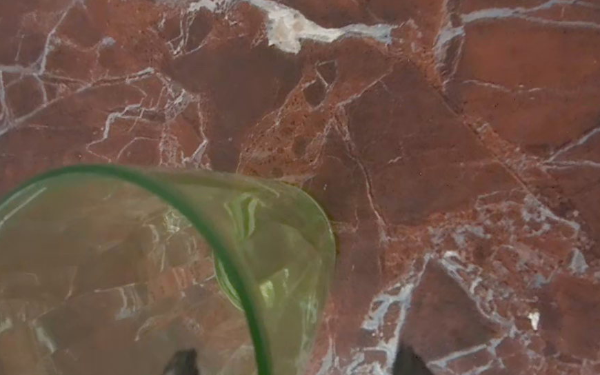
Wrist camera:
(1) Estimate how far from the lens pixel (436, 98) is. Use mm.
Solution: I'd say 215 mm.
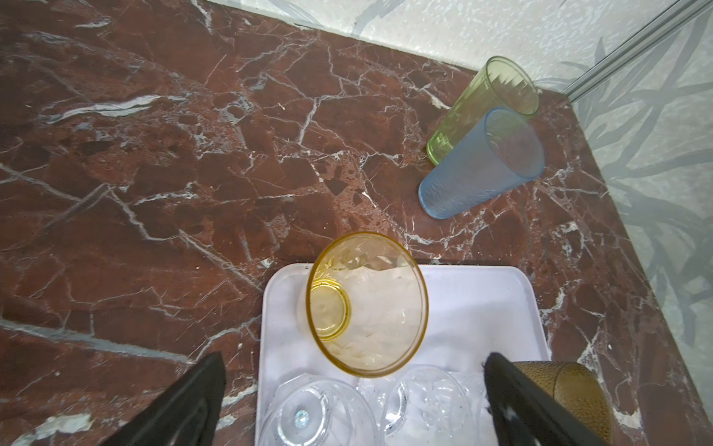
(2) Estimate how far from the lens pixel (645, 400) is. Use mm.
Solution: I'd say 414 mm.
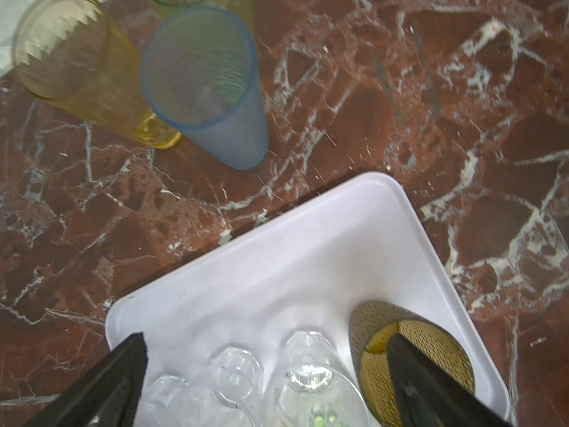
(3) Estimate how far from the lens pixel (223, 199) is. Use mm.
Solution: I'd say 295 mm.
